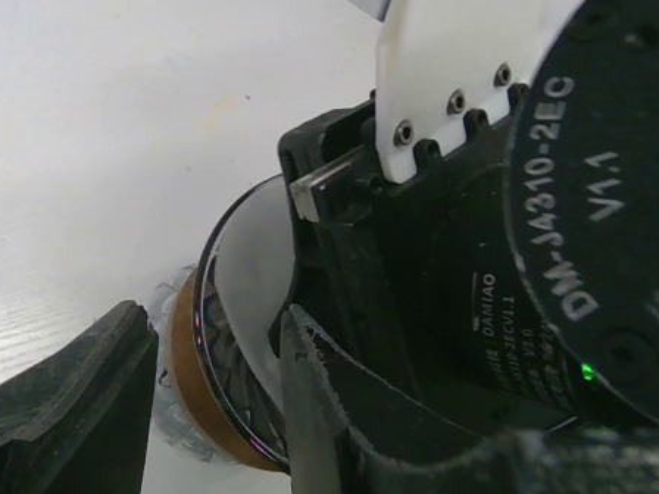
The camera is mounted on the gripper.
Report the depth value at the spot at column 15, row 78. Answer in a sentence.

From where the picture was taken, the spot at column 15, row 78 is about 14 inches away.

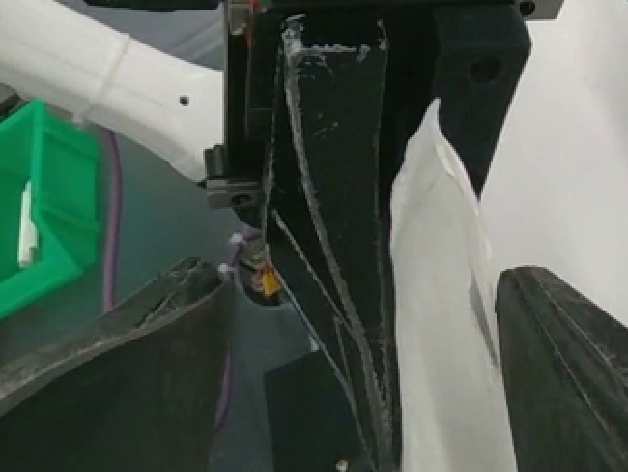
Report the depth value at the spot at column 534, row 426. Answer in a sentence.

From where the picture was taken, the spot at column 534, row 426 is about 5 inches away.

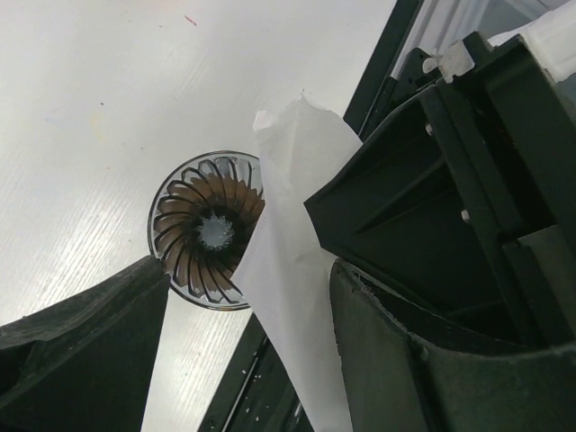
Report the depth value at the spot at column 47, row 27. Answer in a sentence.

From where the picture was taken, the spot at column 47, row 27 is about 15 inches away.

